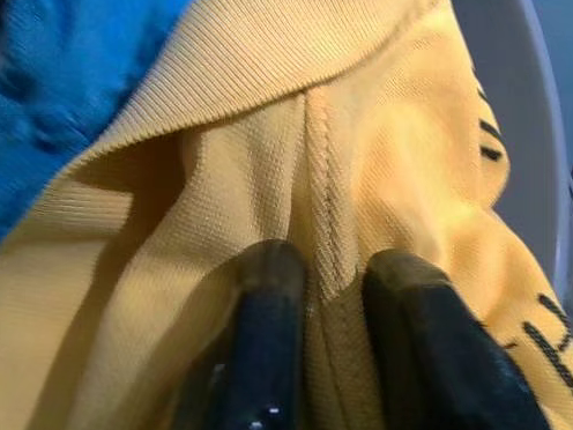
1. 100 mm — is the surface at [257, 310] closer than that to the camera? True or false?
true
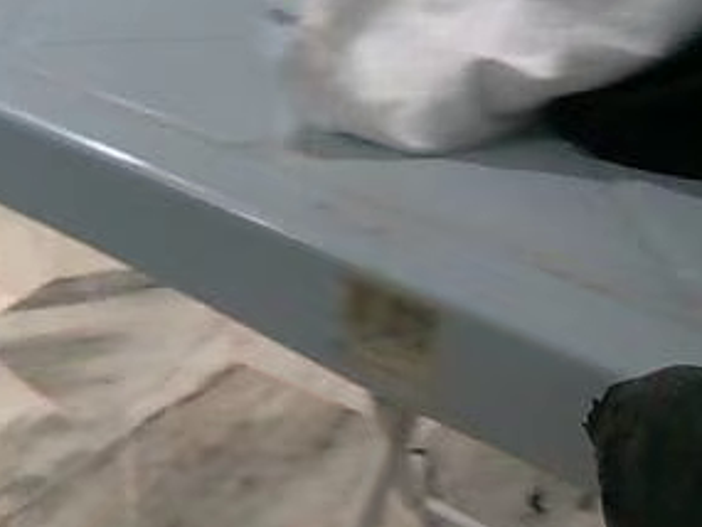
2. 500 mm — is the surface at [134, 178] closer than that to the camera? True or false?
true
